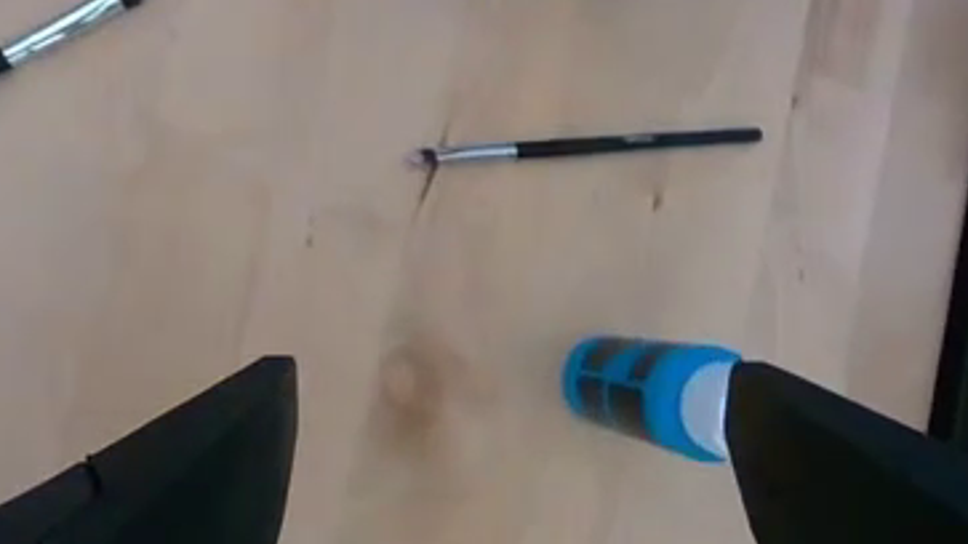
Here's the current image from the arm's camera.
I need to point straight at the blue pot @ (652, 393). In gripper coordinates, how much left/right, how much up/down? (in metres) The gripper should go 0.055 metres to the right and 0.073 metres down.
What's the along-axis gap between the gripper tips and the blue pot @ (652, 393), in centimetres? Roughly 12.9 centimetres ahead of the tips.
